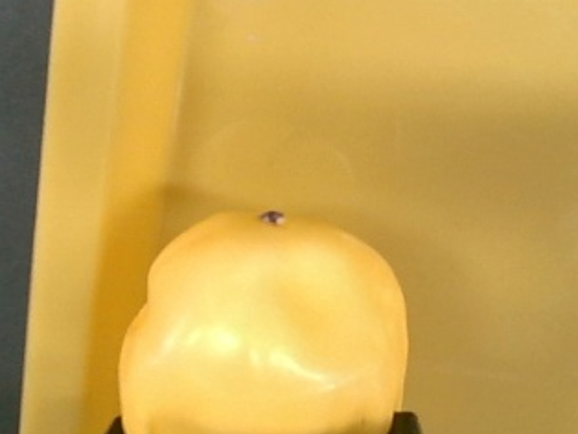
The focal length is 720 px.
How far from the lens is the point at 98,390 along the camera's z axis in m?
0.183

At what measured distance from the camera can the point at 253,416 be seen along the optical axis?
5.03 inches

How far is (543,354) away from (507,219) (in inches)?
1.74

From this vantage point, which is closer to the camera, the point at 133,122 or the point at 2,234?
the point at 133,122

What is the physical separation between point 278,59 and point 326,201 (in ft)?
0.125

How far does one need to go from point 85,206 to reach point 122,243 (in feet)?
0.048

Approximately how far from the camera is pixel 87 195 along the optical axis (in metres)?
0.161

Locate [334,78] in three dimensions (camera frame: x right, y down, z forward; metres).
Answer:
(0.011, -0.034, 0.173)

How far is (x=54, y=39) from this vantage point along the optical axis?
146 millimetres

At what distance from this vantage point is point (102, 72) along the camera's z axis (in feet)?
0.497

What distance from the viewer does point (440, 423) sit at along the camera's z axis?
0.210 meters

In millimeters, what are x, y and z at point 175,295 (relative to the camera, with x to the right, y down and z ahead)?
(-21, 14, 133)

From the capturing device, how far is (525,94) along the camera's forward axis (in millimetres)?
177

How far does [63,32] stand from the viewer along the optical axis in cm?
14.6

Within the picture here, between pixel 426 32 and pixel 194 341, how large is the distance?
0.094m

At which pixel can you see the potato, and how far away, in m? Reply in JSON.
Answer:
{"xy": [264, 370], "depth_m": 0.127}

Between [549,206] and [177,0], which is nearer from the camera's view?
[177,0]

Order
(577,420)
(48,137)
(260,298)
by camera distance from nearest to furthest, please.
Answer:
(260,298) < (48,137) < (577,420)
